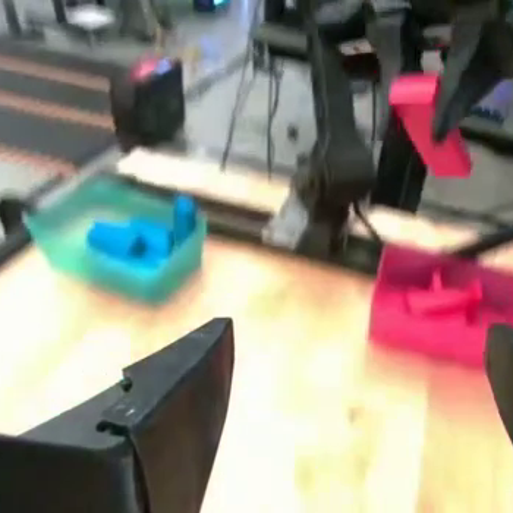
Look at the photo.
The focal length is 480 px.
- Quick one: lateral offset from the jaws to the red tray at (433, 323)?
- 11.1 centimeters right
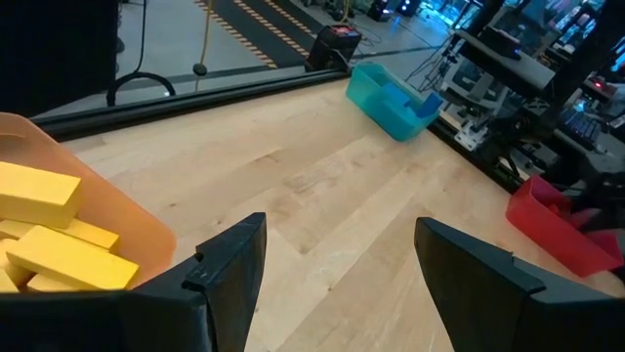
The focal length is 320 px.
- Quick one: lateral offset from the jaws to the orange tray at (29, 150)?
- 26.7 centimeters left
